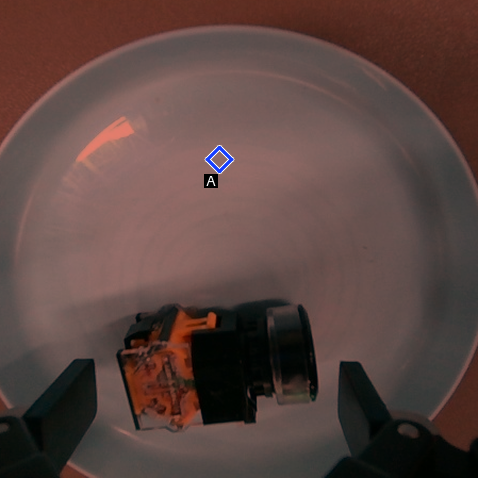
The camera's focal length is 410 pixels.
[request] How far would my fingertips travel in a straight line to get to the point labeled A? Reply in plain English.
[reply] The point labeled A is 0.088 m away.
